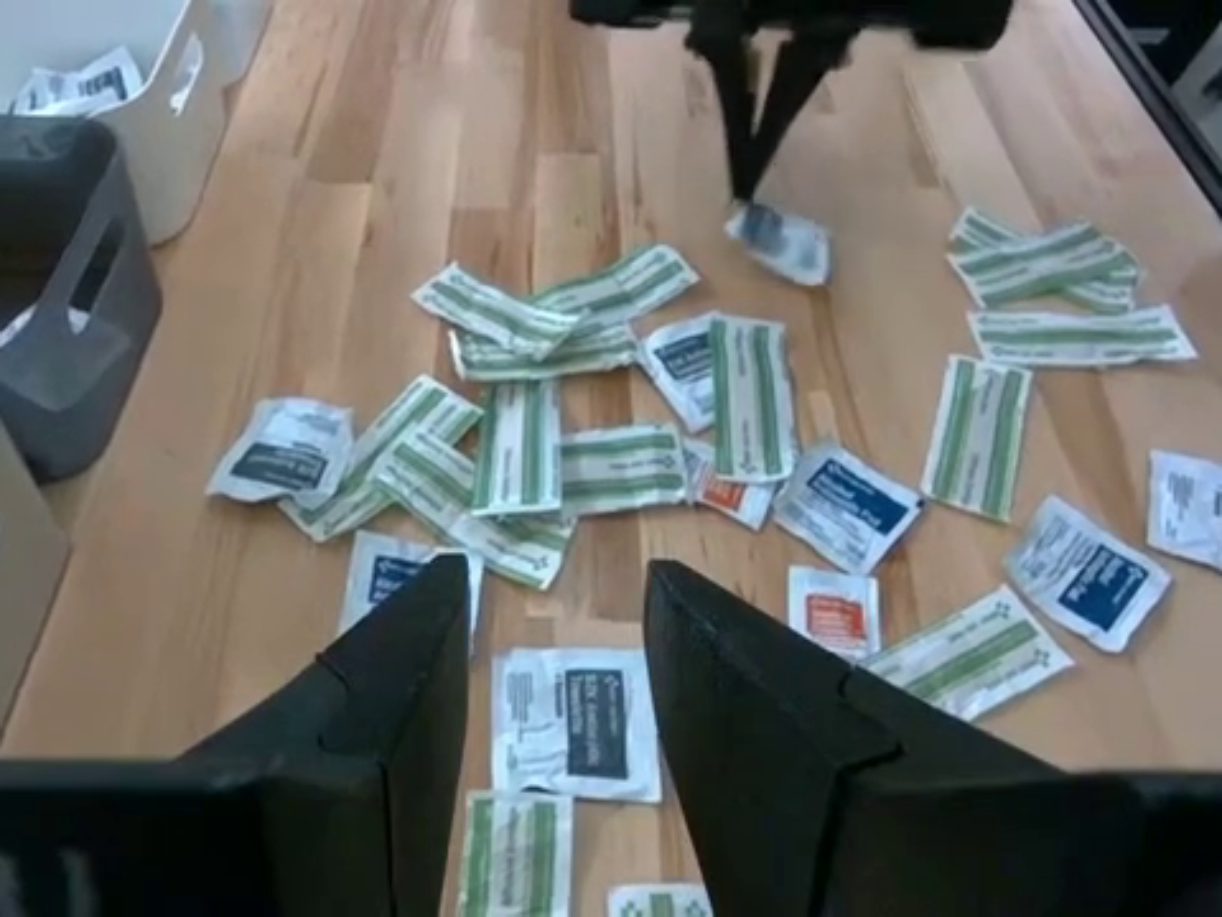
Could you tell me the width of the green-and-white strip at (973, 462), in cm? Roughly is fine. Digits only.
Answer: 4
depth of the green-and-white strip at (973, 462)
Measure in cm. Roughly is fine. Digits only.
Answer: 34
